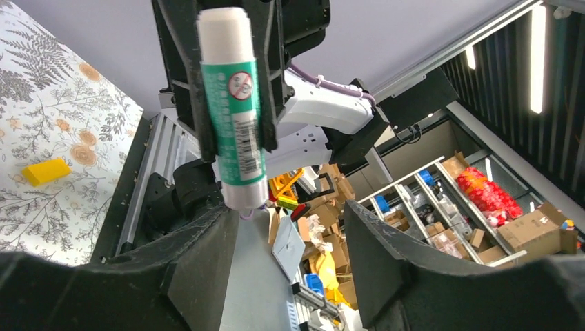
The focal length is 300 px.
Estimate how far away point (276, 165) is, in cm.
48.5
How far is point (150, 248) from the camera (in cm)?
8.5
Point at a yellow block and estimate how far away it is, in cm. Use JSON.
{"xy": [41, 172], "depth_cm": 38.2}
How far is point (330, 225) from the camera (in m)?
3.456
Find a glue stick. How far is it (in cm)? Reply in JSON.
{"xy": [224, 30], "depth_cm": 9.6}
